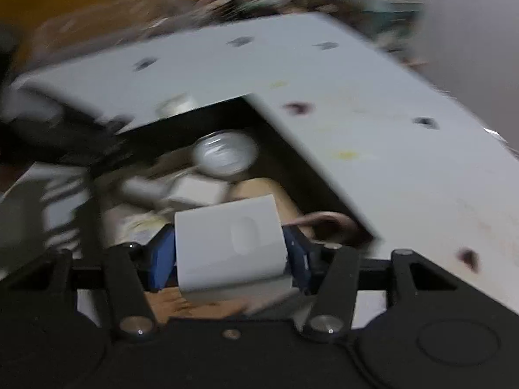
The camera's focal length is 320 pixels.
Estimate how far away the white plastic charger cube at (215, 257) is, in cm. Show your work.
Physical size ≈ 4.2 cm
Edges: (177, 264), (285, 245)
Size in pixels = √((285 - 177)² + (264 - 245)²) = 110 px
Distance from the camera = focal length · physical size / size in pixels = 320 · 4.2 / 110 = 12.2 cm
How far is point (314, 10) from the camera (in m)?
1.063
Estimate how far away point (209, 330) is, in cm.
5.5
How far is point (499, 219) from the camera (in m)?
0.286
